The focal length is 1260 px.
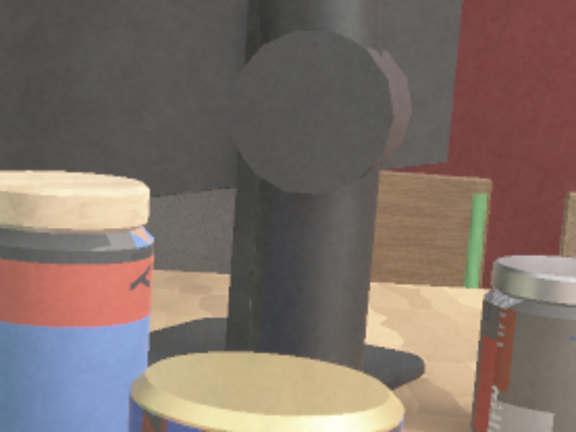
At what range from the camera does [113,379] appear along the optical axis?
0.43 metres

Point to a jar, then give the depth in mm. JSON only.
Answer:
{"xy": [560, 360], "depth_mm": 652}

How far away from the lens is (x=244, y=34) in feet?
2.40

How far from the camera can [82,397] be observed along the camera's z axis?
423mm

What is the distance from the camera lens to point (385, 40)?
0.91m

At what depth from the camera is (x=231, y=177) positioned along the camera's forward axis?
29.08 inches

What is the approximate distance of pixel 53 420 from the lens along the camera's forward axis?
1.380 feet
